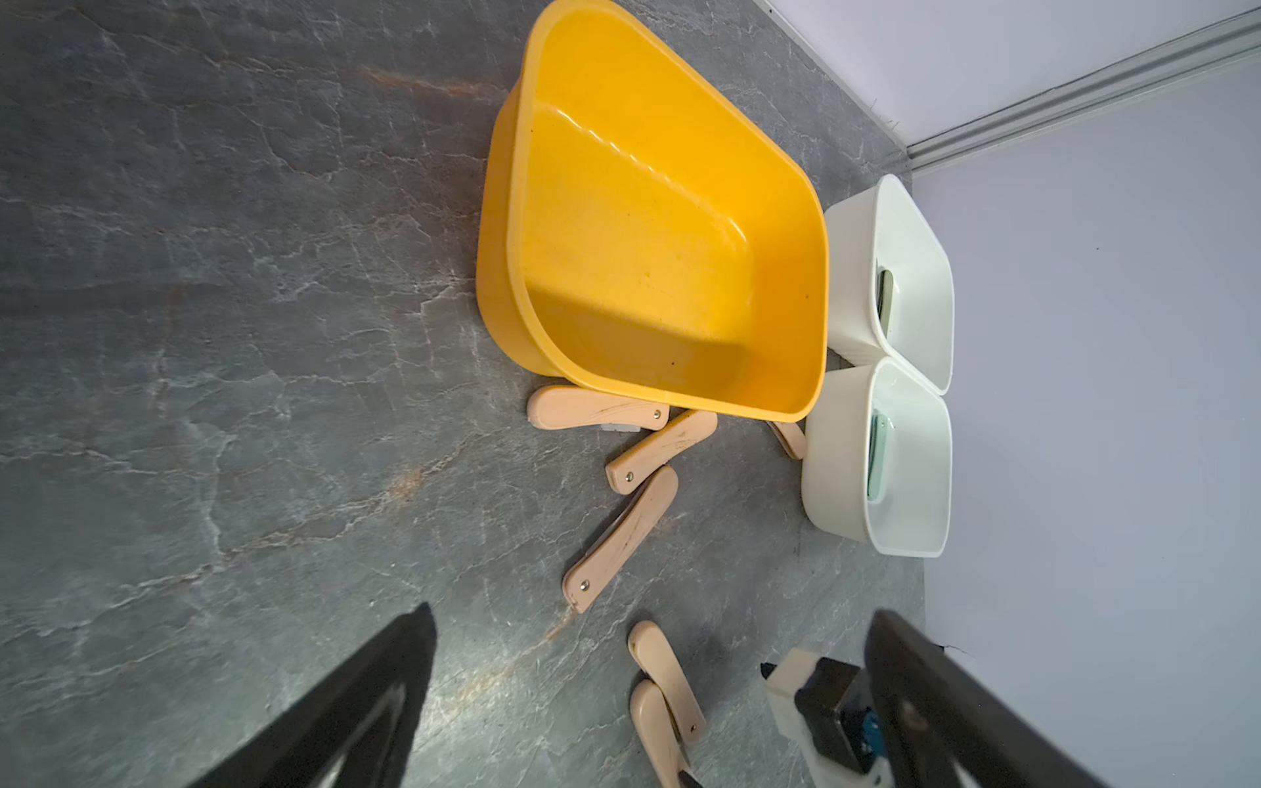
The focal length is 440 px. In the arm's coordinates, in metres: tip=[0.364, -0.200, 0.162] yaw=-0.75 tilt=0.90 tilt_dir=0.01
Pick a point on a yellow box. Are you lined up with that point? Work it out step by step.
Yellow box: at (654, 239)
Spot straight below the gripper: (421, 532)
Error right in the image: about 0.138 m
Error up in the image: about 0.166 m
Image right, in the arm's axes = (cos(yaw), sin(yaw)) = (cos(-0.75), sin(-0.75)) = (0.732, -0.682)
Image up, in the arm's axes = (-sin(yaw), cos(yaw)) = (0.682, 0.732)
Move = error right * image right + error up * image up = 0.138 * (0.732, -0.682) + 0.166 * (0.682, 0.732) = (0.214, 0.027) m
Goal = tip + move = (0.364, -0.200) + (0.214, 0.027) = (0.578, -0.173) m
Distance to move = sqrt(0.214^2 + 0.027^2) = 0.216 m
Lined up (within 0.02 m)? 0.216 >= 0.02, so no
